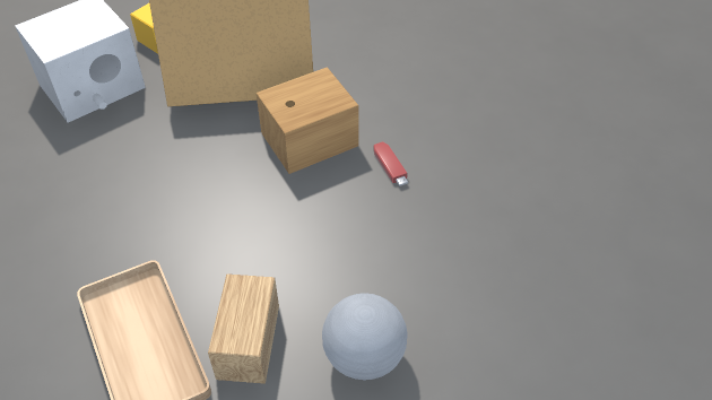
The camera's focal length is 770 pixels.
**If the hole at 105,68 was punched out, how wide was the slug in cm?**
2.9 centimeters

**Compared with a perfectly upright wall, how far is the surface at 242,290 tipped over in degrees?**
90 deg

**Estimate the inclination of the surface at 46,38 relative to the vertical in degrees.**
90 deg

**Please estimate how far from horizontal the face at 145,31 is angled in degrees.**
89 deg

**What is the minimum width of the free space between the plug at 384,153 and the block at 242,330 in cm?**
14.6 centimeters

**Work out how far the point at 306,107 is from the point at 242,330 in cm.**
20.5 centimeters

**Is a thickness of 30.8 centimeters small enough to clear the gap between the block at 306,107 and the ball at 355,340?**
nope

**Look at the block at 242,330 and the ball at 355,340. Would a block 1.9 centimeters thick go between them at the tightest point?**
yep

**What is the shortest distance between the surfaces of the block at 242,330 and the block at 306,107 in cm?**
13.0 centimeters

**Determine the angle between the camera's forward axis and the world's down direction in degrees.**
40 deg

